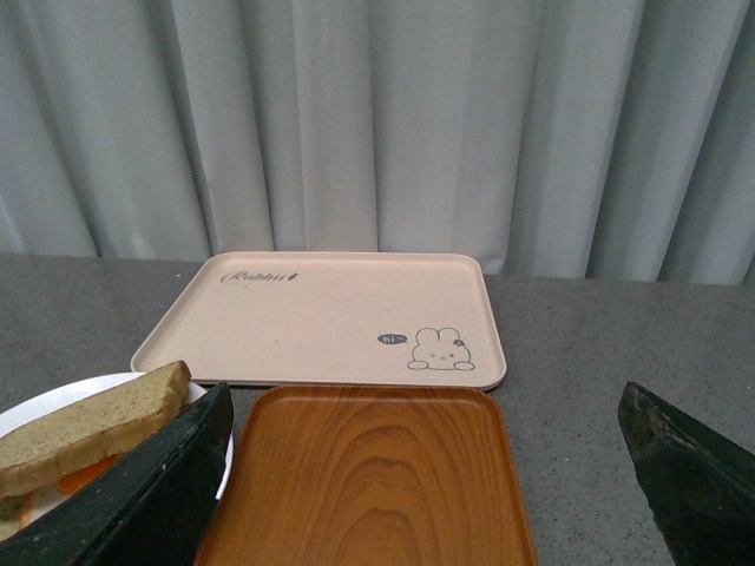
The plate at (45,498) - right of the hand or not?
no

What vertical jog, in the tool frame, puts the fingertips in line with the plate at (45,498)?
down by 0.242 meters

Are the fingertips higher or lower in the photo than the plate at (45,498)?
higher

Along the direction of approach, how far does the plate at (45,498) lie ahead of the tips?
0.147 meters

